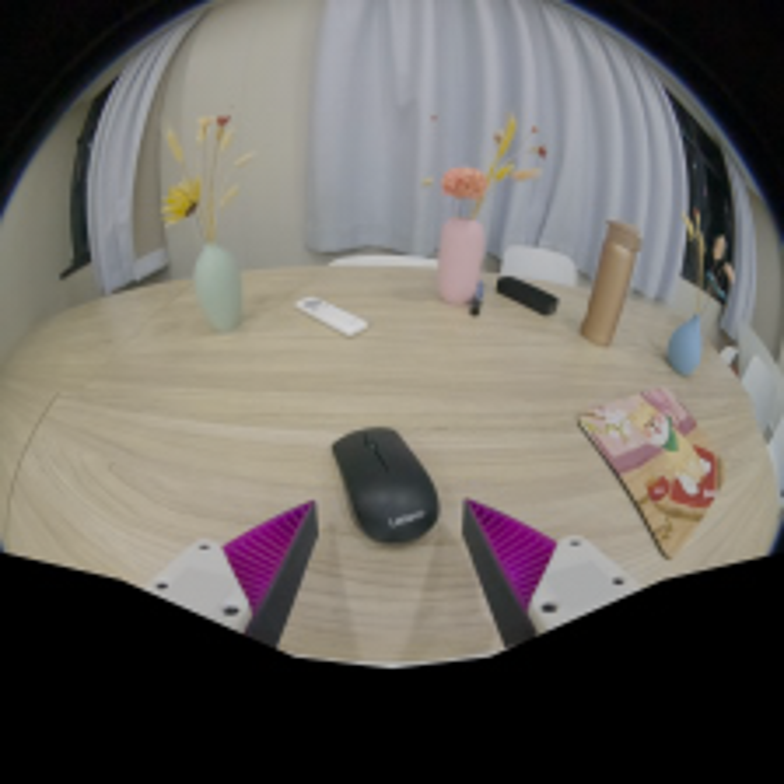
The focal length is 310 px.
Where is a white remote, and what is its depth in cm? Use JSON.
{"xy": [330, 316], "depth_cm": 43.2}
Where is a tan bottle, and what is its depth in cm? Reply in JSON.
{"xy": [610, 288], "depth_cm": 36.7}
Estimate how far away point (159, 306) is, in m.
0.514
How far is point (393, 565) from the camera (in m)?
0.181
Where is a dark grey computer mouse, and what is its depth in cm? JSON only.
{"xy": [383, 481], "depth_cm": 20.0}
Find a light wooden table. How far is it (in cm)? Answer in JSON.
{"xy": [211, 439], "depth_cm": 25.4}
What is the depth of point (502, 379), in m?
0.344
